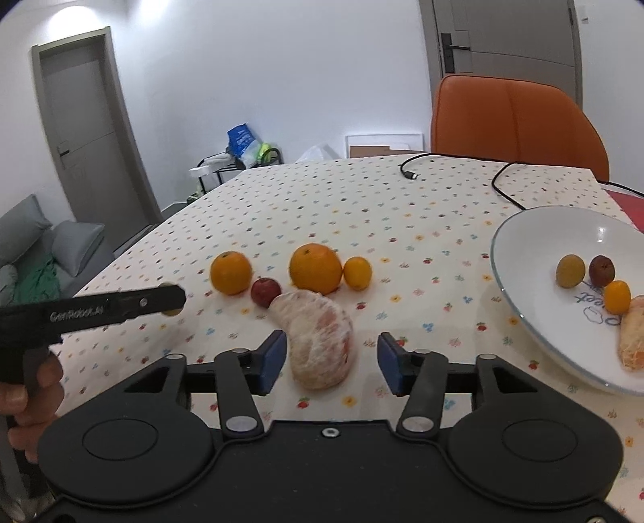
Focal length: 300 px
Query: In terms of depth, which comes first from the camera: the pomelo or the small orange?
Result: The pomelo
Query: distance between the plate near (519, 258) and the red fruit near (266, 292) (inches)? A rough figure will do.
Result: About 8 inches
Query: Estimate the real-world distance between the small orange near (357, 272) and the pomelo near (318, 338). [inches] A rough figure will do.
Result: About 3 inches
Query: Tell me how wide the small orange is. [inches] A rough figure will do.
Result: About 1 inch
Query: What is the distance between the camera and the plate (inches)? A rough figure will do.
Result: About 8 inches
